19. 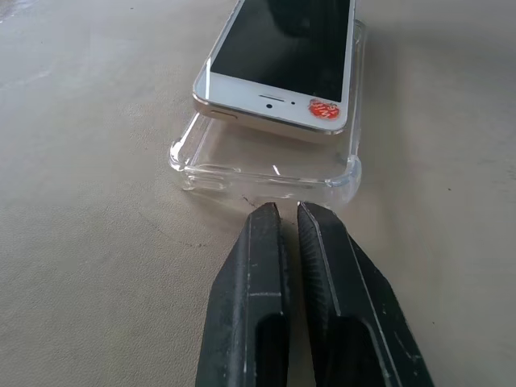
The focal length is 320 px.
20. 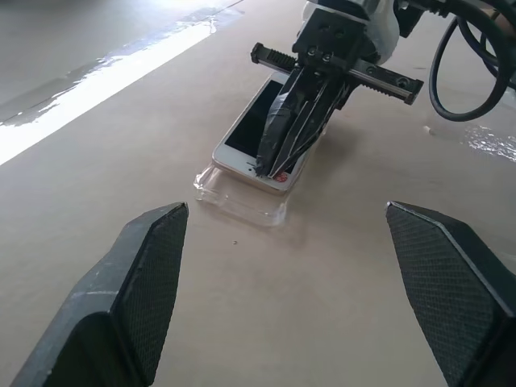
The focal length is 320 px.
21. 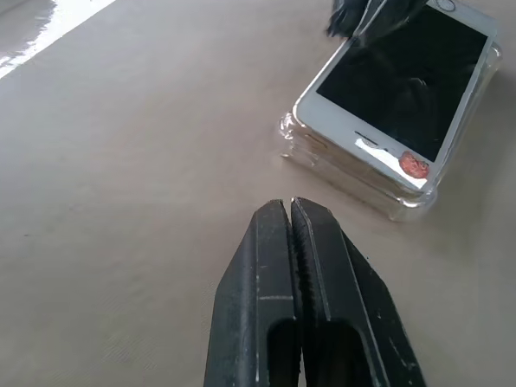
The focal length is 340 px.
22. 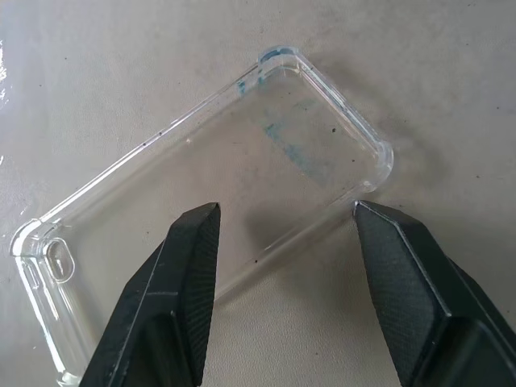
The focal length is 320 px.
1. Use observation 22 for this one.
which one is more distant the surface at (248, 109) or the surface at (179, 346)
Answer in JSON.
{"result": "surface at (248, 109)"}
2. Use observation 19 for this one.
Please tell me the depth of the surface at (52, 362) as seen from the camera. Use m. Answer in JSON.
{"result_m": 0.078}
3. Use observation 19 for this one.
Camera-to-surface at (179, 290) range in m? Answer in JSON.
{"result_m": 0.090}
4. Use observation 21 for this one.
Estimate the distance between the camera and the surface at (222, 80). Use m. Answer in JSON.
{"result_m": 0.147}
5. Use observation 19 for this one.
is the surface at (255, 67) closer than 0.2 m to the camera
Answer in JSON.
{"result": true}
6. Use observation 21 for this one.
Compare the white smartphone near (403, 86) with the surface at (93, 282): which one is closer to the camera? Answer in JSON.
{"result": "surface at (93, 282)"}
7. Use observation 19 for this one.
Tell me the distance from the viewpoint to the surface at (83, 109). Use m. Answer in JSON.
{"result_m": 0.127}
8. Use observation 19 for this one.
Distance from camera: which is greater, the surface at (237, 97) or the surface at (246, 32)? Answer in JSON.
{"result": "surface at (246, 32)"}
